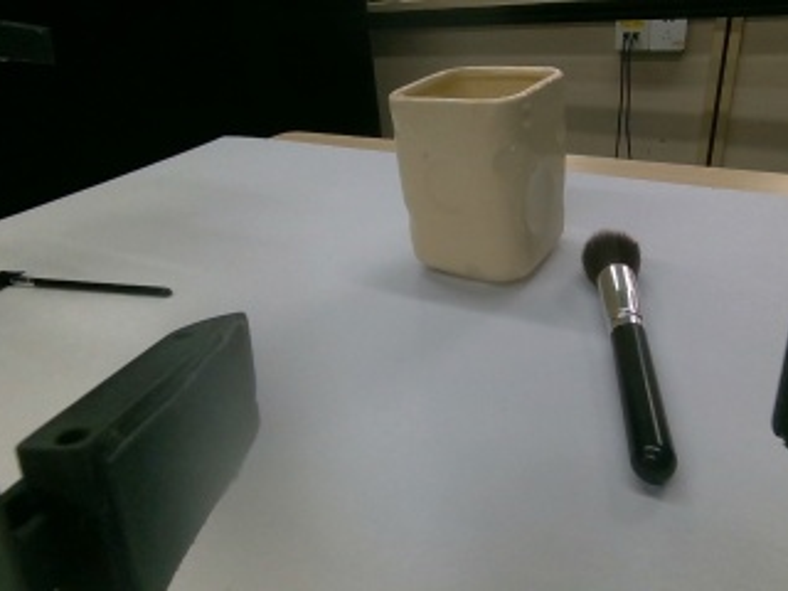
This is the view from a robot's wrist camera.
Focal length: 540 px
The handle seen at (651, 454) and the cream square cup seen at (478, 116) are 17.2 cm apart.
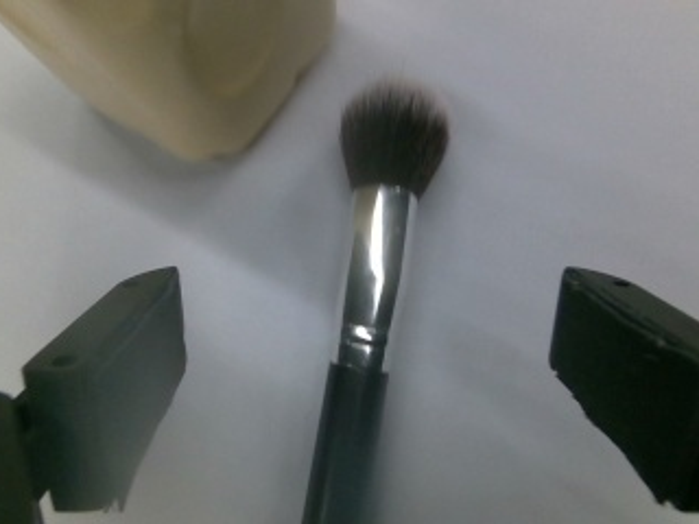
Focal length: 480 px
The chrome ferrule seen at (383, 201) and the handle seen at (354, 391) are 5.2 cm apart.
